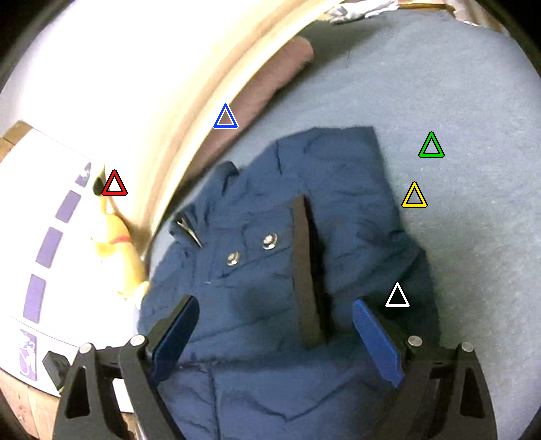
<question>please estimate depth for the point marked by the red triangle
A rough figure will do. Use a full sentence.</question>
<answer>From the lens, the point marked by the red triangle is about 540 millimeters away.</answer>
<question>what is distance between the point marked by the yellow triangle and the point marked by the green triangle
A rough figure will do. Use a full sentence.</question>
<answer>Measured in 3D, the distance from the point marked by the yellow triangle to the point marked by the green triangle is 56 millimeters.</answer>
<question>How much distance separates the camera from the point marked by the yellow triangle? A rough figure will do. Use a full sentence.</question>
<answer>The point marked by the yellow triangle has a depth from the camera of 132 millimeters.</answer>
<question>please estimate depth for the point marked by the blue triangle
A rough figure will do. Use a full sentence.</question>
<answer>In this image, the depth of the point marked by the blue triangle is roughly 461 millimeters.</answer>
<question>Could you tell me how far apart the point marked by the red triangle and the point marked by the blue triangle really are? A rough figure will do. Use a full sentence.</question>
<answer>The Euclidean distance from the point marked by the red triangle to the point marked by the blue triangle measures 434 millimeters.</answer>
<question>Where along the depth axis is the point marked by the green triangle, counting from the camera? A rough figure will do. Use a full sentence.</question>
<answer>Looking through the camera, the point marked by the green triangle is about 128 millimeters away.</answer>
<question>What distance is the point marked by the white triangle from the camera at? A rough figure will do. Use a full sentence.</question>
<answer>In camera coordinates, the point marked by the white triangle has a depth of 115 millimeters.</answer>
